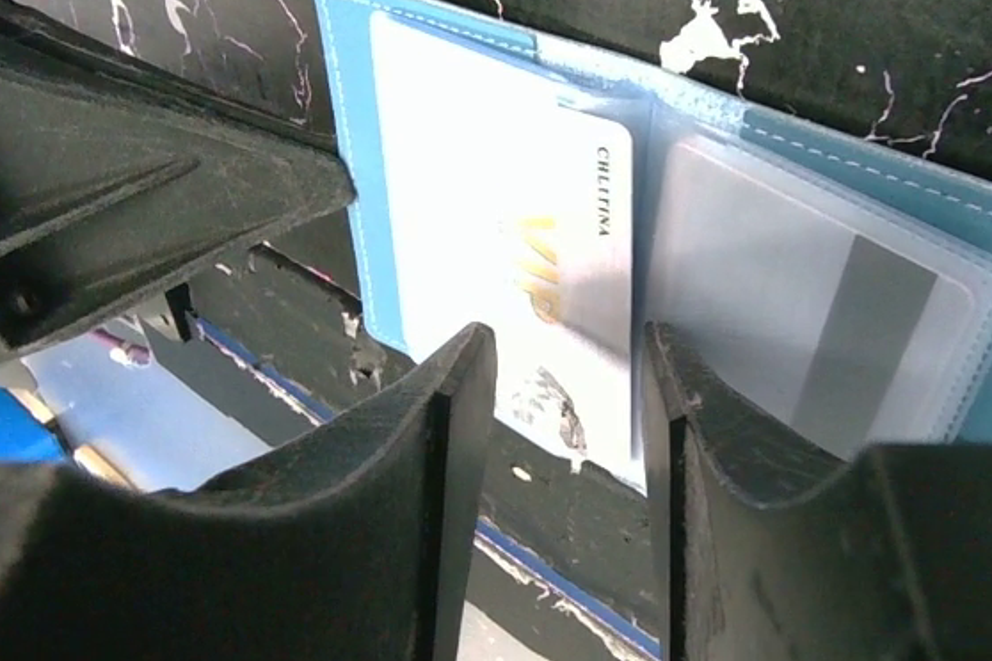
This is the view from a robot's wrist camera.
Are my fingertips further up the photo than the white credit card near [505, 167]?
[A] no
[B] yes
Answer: [A] no
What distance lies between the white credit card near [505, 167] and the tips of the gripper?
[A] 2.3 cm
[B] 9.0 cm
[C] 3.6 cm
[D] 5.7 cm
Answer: [C] 3.6 cm
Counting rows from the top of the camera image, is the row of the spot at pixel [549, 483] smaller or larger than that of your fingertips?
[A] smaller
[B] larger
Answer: [B] larger
